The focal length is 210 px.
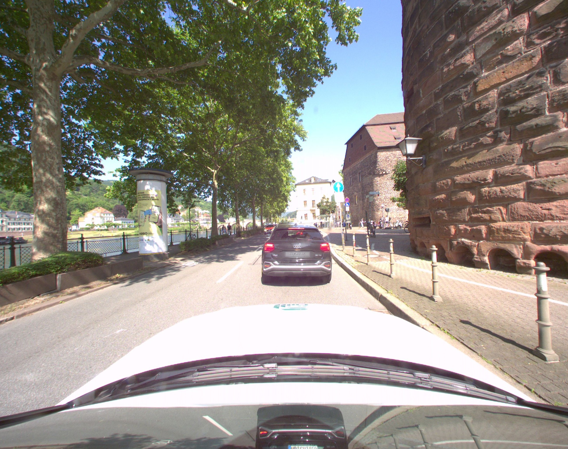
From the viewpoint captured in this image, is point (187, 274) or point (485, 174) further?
point (187, 274)

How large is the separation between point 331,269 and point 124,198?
71.2ft

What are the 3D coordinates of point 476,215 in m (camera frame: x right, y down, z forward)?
(4.56, -0.18, 5.15)

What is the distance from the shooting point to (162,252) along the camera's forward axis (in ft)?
33.8

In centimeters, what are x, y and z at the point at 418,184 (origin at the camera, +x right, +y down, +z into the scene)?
(432, -126, 706)

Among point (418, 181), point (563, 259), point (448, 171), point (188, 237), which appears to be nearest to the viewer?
point (563, 259)

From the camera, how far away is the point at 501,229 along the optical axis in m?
4.79

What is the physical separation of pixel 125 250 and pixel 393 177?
2125 centimetres

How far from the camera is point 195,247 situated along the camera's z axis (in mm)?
12907

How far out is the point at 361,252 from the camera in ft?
29.0

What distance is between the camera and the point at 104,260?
6.68 metres

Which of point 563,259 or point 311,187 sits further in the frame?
point 311,187

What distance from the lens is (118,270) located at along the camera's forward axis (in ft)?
23.4

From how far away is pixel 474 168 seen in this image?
5.22 meters

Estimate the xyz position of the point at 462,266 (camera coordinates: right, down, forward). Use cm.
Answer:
(446, 110, 545)

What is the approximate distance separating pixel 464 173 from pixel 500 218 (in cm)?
135

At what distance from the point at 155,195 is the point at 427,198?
36.7 ft

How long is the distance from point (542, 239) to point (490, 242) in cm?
82

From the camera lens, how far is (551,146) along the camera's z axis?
13.5ft

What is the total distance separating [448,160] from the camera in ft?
18.9

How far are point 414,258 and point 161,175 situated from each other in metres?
11.8

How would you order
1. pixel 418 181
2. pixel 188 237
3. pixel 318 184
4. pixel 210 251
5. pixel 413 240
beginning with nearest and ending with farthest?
pixel 418 181 < pixel 413 240 < pixel 210 251 < pixel 188 237 < pixel 318 184

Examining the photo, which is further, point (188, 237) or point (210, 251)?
point (188, 237)
